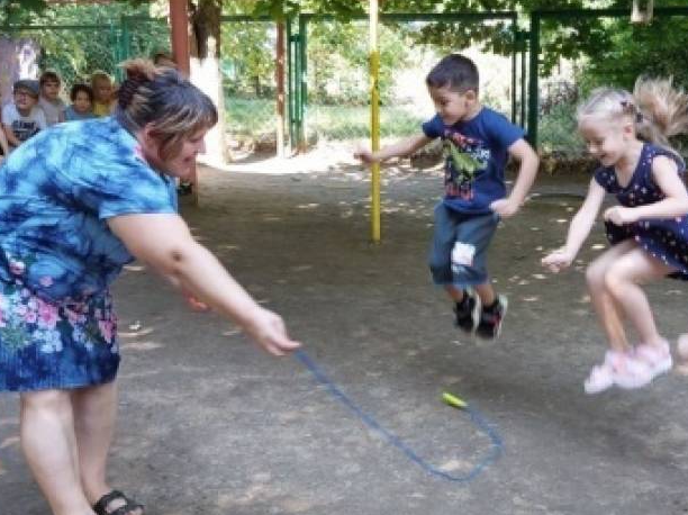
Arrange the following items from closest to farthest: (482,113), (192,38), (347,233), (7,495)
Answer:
(7,495)
(482,113)
(347,233)
(192,38)

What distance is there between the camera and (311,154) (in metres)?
14.1

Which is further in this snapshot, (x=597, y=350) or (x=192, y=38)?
(x=192, y=38)

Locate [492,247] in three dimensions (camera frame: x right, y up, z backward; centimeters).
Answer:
(118, 8, -773)

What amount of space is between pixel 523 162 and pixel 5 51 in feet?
41.3

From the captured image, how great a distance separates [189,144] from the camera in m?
2.74

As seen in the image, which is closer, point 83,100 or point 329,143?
point 83,100

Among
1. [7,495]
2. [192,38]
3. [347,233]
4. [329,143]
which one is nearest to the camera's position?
[7,495]

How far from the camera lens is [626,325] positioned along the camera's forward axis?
5.92 metres

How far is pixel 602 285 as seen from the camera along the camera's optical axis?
3901mm

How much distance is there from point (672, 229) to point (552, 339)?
5.44ft

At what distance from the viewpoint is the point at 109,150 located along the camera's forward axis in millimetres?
2656

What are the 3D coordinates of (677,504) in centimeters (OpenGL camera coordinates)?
(115, -85, -333)

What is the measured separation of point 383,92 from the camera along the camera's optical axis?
53.7 feet

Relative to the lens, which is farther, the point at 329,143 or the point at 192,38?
the point at 329,143

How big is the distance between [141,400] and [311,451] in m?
0.98

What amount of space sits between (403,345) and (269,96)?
11831 mm

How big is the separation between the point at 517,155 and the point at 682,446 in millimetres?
1512

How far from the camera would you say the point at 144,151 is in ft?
8.94

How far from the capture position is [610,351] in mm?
4026

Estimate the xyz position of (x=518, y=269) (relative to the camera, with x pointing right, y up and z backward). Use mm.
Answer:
(1254, -85, -7009)

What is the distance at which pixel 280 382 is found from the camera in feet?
15.4

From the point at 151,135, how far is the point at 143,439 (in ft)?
5.62
